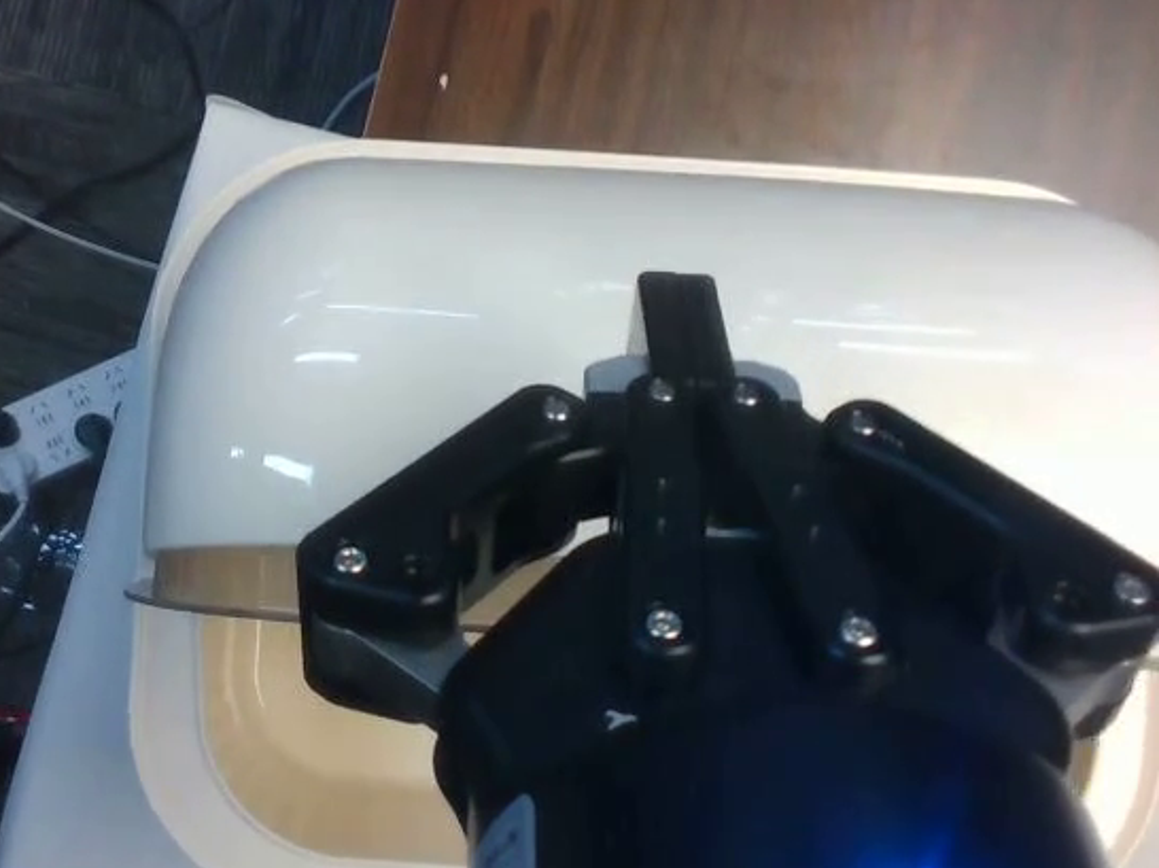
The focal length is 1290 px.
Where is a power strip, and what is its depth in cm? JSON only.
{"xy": [47, 414], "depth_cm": 135.5}
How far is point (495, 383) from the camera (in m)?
0.340
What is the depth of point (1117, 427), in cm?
34.8
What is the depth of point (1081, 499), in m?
0.346
